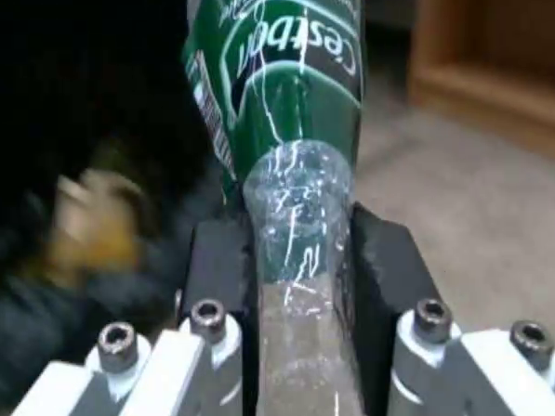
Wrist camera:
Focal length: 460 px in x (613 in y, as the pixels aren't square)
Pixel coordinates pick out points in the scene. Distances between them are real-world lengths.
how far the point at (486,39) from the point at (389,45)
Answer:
roughly 0.34 m
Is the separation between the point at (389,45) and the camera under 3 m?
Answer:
yes
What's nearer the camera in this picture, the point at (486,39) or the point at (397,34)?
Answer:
the point at (486,39)
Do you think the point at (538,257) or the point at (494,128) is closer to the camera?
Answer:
the point at (538,257)
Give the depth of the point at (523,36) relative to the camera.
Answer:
roughly 1.17 m
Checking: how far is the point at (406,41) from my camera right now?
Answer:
roughly 1.54 m
